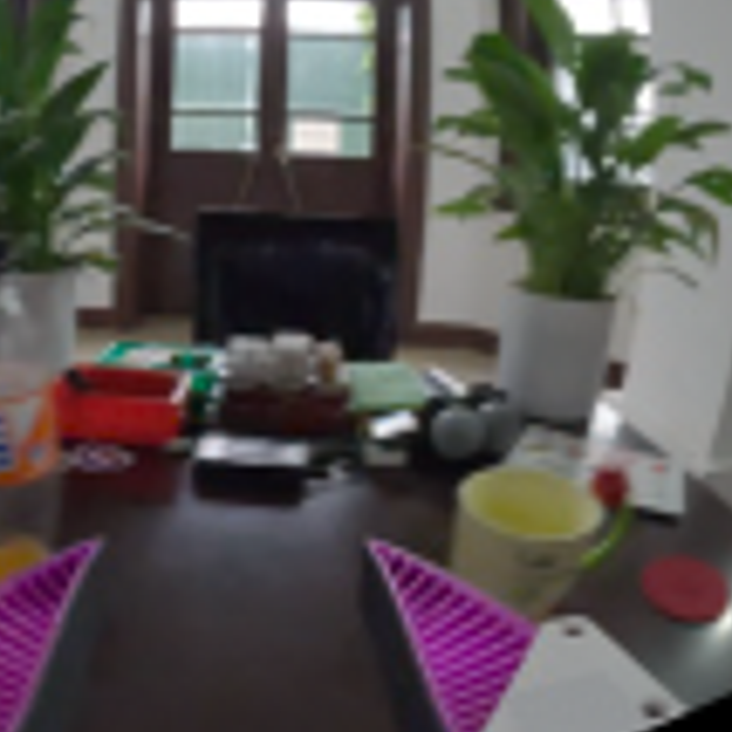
> distance the dark round table at (229,680) and the point at (242,167)
3835 mm
> Along the viewing direction, how far away is the doorway at (283,64)?
3557 mm
> Estimate the distance from the camera to the small white bottle at (625,448).
683 mm
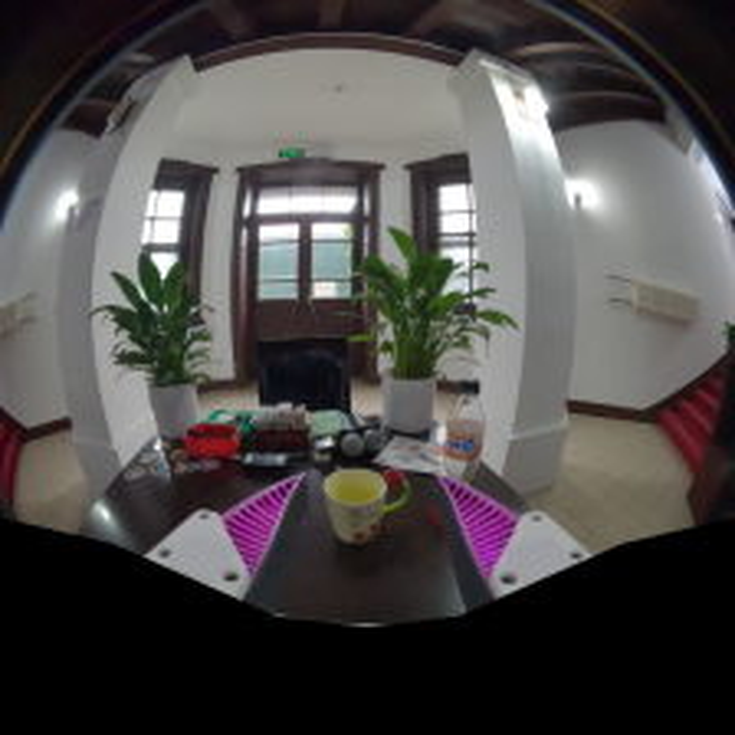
> distance the doorway at (306,257) and the dark counter at (346,575)
3963 mm
> Along the viewing direction, how far away is the doorway at (306,257)?
3745 mm
> Estimate the distance from the camera to the point at (333,457).
660 mm
